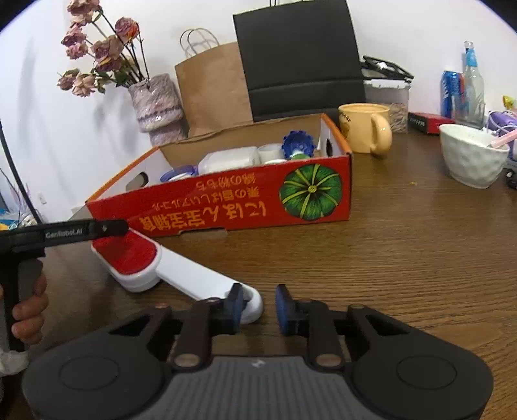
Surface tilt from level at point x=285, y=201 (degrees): 87
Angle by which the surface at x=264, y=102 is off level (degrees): 87
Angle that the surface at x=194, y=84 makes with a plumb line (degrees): 10
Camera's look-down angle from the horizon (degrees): 30
